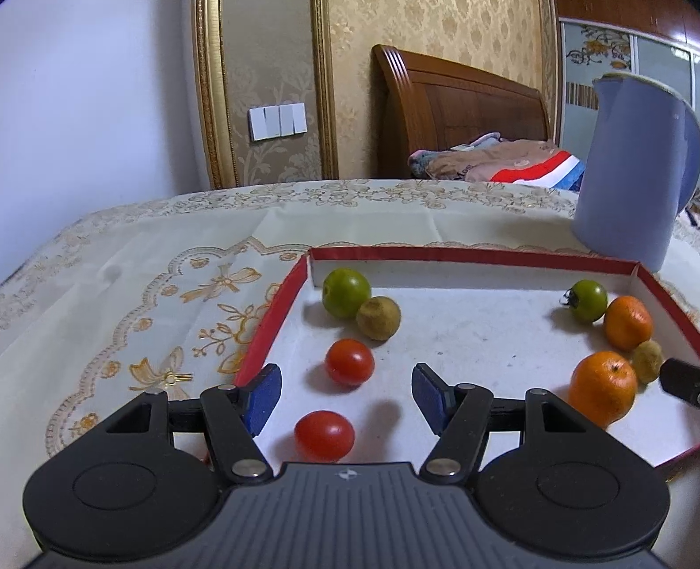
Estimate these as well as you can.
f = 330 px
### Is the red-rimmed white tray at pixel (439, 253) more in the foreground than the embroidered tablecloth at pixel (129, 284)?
yes

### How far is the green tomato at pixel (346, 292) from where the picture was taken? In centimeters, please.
approx. 21.4 cm

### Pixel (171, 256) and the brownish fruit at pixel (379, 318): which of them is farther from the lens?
pixel (171, 256)

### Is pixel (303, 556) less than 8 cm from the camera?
yes

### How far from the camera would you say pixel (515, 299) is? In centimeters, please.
approx. 24.0 cm

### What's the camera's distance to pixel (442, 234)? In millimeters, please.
approx. 355 mm

